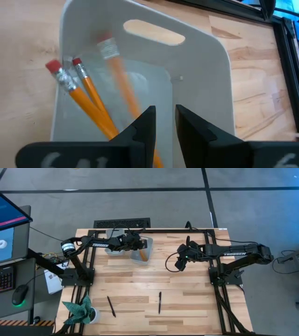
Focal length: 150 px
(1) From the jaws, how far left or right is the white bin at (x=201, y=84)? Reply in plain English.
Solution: The horizontal offset in the image from the tool tip to the white bin at (x=201, y=84) is 4.4 centimetres right.
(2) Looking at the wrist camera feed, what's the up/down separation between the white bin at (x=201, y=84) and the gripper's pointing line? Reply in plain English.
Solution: Relative to where the jaws point in the wrist view, the white bin at (x=201, y=84) is 0.1 centimetres up.
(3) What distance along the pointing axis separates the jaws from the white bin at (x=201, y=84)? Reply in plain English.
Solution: In the gripper's forward direction, the gap from the tips to the white bin at (x=201, y=84) measures 5.8 centimetres.
